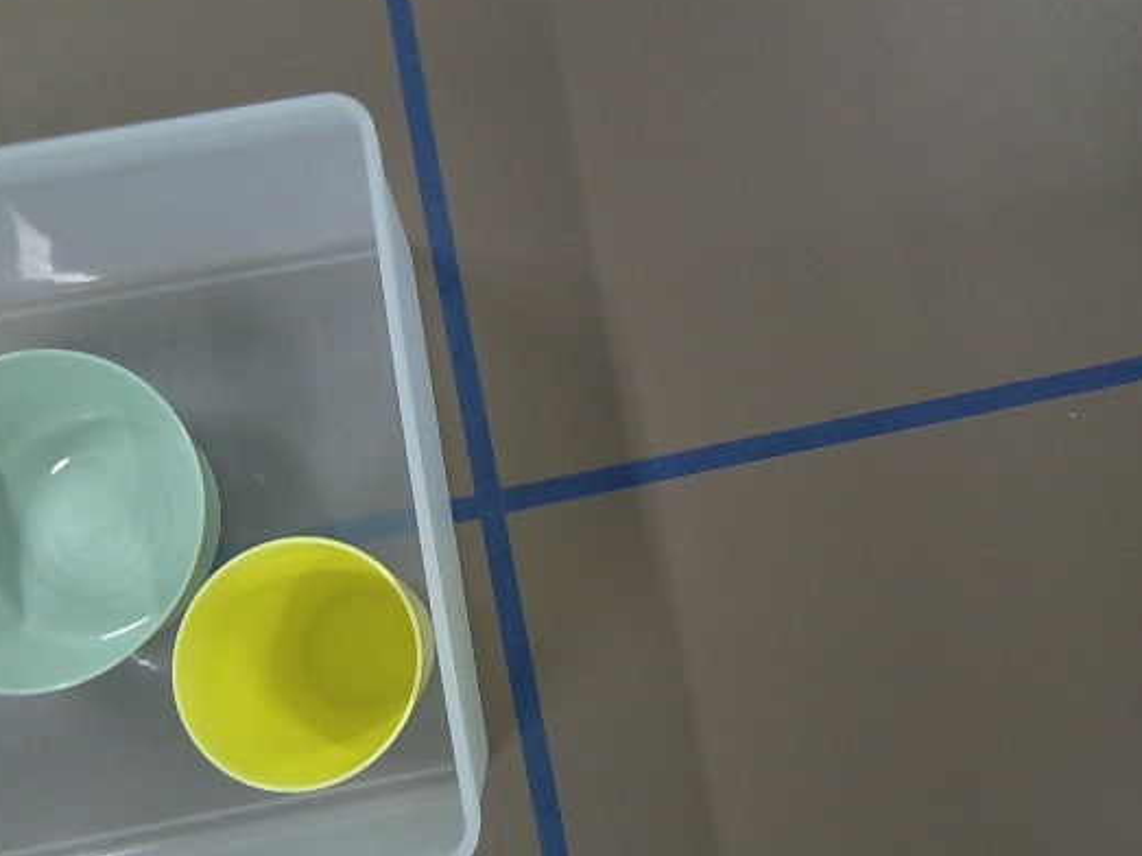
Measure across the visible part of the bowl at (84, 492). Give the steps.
Physical size ≈ 12.4 cm
Opposite edges: (84, 354), (84, 680)
Apparent size = 680 - 354 = 326 px
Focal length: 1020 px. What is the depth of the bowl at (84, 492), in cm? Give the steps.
Distance from the camera = focal length × physical size / apparent size = 1020 × 12.4 / 326 = 38.8 cm
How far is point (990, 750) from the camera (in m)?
0.401
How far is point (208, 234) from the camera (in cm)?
39.7
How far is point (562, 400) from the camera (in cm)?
41.5
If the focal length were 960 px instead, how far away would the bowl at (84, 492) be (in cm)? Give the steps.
Distance from the camera = focal length × physical size / apparent size = 960 × 12.4 / 326 = 36.5 cm
